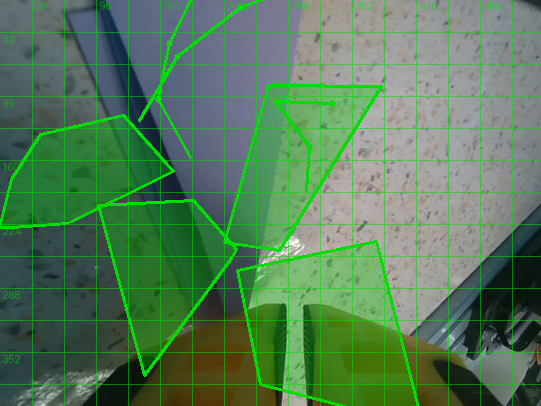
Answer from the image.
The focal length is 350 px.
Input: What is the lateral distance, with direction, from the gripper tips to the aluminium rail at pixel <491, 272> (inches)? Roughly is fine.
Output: Right by 6 in
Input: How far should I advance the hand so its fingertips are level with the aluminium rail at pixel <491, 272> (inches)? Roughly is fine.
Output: 6 in
